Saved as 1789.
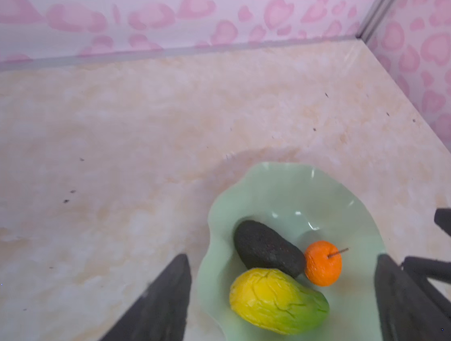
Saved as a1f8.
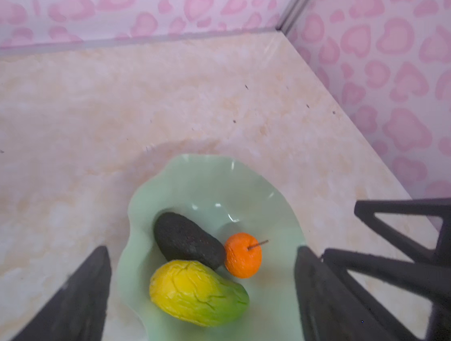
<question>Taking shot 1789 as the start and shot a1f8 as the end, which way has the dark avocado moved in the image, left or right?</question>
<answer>left</answer>
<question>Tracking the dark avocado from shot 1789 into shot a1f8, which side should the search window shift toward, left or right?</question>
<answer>left</answer>
